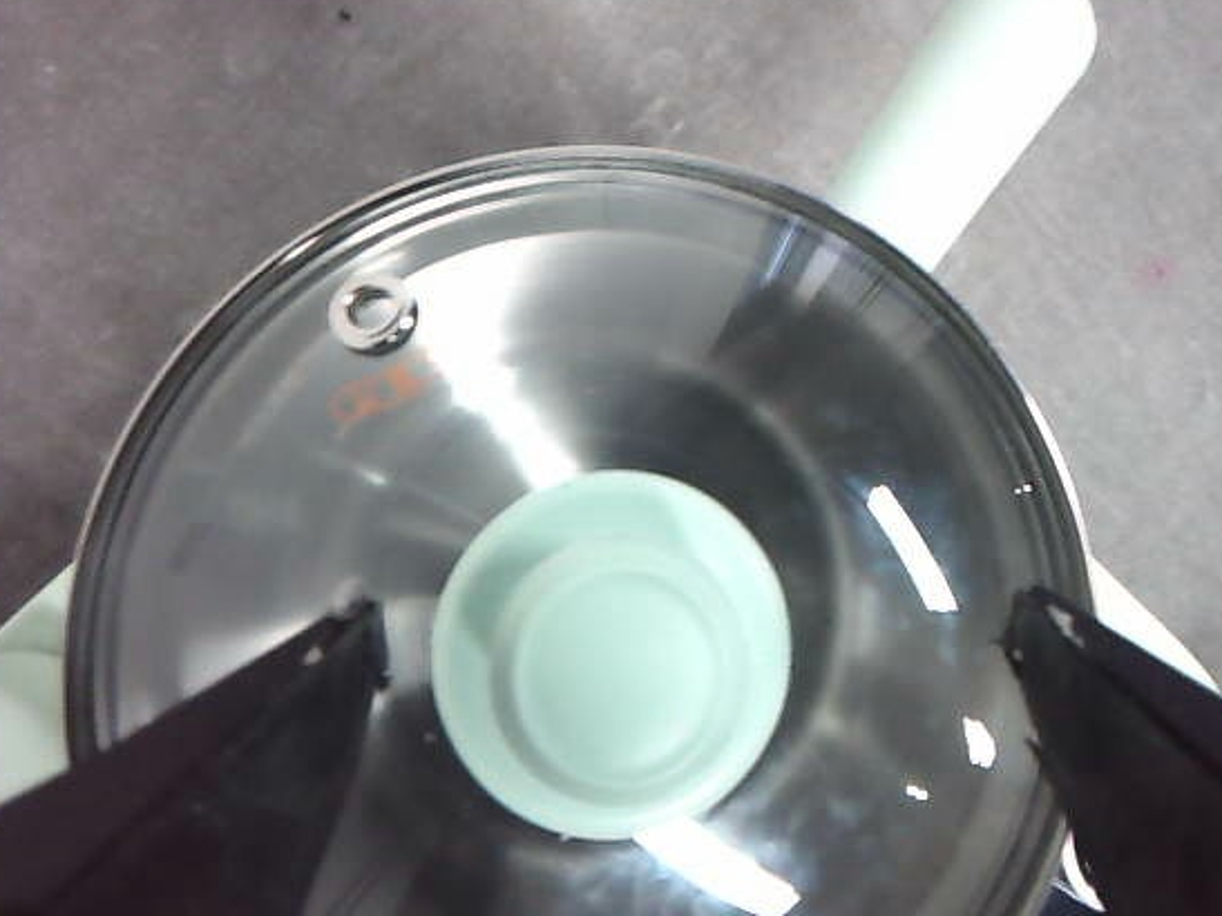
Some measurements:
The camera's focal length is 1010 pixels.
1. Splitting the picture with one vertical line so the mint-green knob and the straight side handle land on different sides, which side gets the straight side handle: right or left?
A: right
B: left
A: right
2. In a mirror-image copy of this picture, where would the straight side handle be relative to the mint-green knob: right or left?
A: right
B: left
B: left
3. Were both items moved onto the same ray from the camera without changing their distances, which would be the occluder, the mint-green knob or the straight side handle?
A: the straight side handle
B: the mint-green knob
B: the mint-green knob
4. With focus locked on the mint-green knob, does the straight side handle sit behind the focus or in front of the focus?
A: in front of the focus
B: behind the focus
B: behind the focus
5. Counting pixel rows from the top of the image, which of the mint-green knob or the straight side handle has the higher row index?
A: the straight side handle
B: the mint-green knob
B: the mint-green knob
